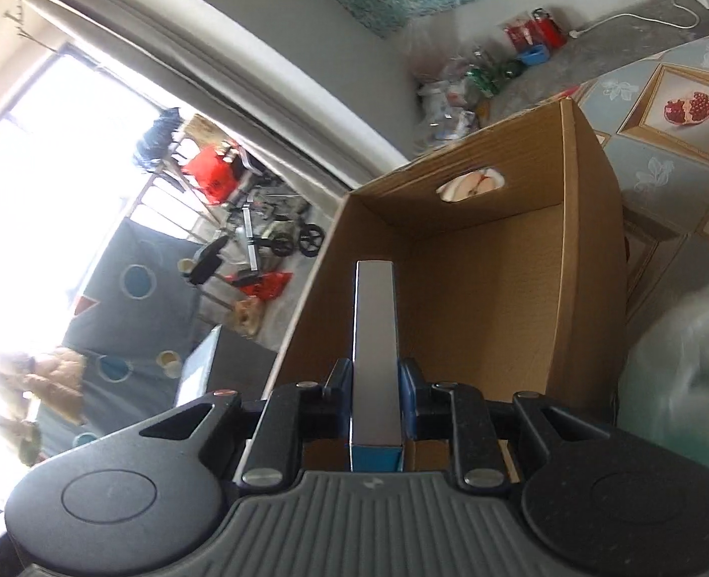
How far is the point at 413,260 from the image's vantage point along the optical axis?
0.496 m

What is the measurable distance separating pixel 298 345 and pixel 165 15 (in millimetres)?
1519

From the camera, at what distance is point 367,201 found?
1.501ft

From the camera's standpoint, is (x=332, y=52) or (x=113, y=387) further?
(x=113, y=387)

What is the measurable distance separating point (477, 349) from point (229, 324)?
2177 millimetres

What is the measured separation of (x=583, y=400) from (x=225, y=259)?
219.4cm

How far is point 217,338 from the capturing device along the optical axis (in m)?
1.330

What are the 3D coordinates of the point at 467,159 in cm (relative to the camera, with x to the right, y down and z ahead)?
(11.1, -12.7, 34.7)

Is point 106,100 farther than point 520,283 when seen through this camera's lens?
Yes

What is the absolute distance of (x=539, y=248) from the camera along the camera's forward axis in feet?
1.125

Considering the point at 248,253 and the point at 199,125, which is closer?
the point at 248,253

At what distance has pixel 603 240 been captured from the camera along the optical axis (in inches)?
8.65

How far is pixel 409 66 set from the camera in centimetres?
160.0

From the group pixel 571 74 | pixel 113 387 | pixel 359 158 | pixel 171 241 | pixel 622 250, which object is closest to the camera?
pixel 622 250

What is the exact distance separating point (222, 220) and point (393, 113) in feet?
3.942

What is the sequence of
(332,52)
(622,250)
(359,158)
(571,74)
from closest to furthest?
(622,250) < (571,74) < (332,52) < (359,158)

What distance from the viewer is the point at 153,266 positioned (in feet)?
6.888

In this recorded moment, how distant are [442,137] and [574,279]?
149.3cm

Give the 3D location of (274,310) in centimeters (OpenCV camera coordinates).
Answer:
(-44.7, 12.1, 207.6)

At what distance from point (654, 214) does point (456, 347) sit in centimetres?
24.1

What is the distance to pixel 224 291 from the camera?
233.2cm

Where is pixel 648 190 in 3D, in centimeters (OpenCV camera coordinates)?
(27.9, -9.2, 26.9)

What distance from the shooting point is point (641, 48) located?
2.691ft
